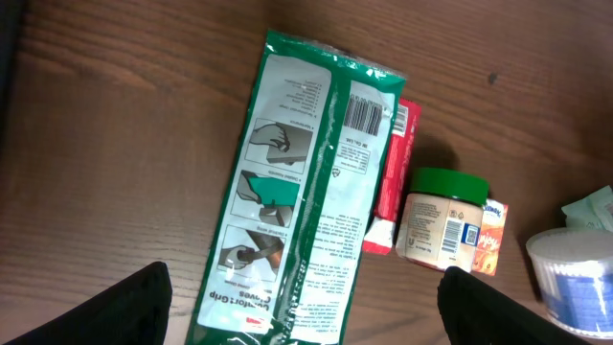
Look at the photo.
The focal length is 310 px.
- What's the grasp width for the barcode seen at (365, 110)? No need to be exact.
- 3 centimetres
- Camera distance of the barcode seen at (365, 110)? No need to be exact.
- 29 centimetres
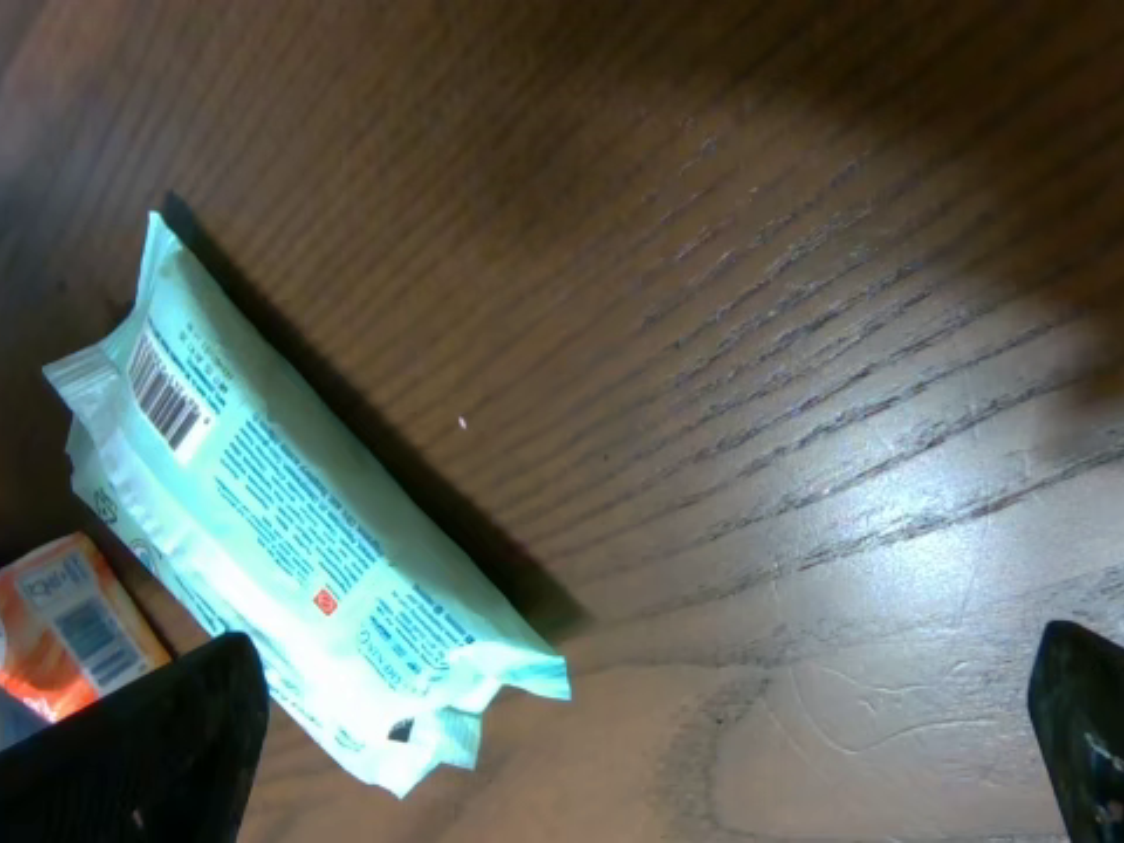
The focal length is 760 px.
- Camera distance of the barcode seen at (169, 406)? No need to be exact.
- 16 centimetres
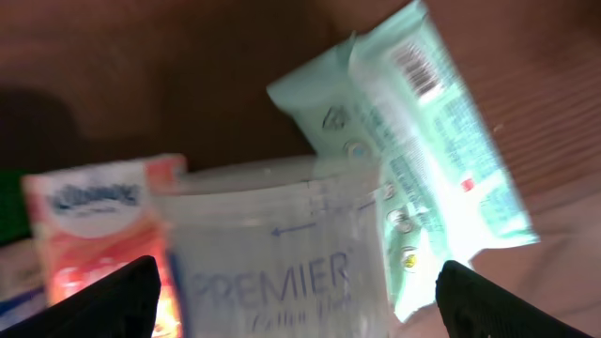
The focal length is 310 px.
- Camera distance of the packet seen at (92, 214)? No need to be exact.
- 11 centimetres
